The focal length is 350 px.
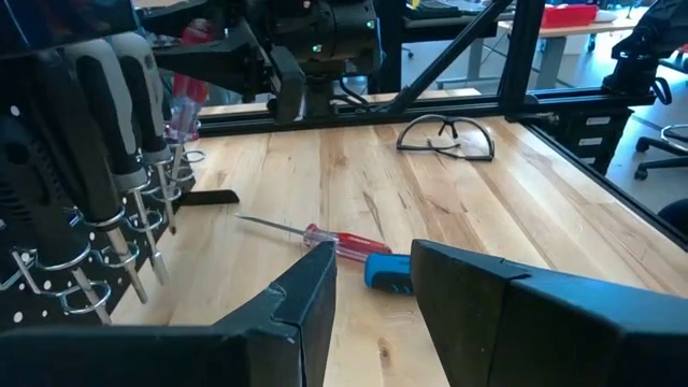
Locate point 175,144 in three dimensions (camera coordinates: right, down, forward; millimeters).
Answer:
(-157, -48, 318)

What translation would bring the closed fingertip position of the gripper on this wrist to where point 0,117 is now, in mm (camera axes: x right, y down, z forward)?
(-167, -55, 47)

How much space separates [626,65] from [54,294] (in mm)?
875

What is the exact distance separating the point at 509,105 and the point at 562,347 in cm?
69.8

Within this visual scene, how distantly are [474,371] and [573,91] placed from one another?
798 mm

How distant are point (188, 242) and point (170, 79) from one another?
18.3cm

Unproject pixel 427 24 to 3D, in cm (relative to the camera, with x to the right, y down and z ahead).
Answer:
(24.8, -53.3, 106.8)

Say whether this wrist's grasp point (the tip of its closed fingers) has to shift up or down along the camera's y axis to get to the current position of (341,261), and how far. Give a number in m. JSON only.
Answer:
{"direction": "down", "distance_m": 0.048}

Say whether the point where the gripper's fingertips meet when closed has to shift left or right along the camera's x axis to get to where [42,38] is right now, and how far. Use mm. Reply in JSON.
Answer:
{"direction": "left", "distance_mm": 144}

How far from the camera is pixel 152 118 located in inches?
10.53

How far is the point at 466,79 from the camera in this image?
339.3cm

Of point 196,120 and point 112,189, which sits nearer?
point 112,189

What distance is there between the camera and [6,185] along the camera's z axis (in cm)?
16.1

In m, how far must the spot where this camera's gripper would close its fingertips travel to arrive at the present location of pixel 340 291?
0.23

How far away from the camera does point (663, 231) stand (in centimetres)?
36.8

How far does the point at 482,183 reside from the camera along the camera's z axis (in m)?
0.47

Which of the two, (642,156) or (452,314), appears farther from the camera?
(642,156)

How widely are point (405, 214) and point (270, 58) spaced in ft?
0.78

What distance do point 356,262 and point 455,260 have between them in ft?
0.92

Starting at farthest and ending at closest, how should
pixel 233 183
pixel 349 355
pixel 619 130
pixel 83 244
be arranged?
pixel 619 130 → pixel 233 183 → pixel 349 355 → pixel 83 244

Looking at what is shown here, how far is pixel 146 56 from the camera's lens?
251 mm

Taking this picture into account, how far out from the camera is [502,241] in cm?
37.1

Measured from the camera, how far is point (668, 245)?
0.35 m

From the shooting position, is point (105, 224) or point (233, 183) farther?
point (233, 183)

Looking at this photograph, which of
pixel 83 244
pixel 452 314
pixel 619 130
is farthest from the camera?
pixel 619 130

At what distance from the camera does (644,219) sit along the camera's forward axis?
0.39 meters

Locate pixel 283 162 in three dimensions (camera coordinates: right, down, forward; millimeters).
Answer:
(-101, -54, 551)
